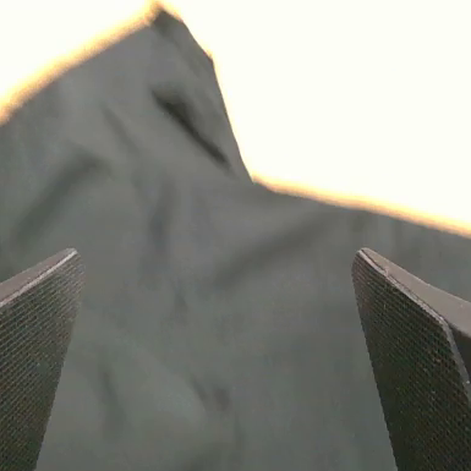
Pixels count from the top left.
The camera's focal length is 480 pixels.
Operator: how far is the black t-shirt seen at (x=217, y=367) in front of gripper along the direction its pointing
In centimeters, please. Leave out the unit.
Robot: 2.8
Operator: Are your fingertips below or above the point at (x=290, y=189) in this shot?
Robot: below
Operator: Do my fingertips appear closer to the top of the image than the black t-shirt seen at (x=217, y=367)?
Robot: yes
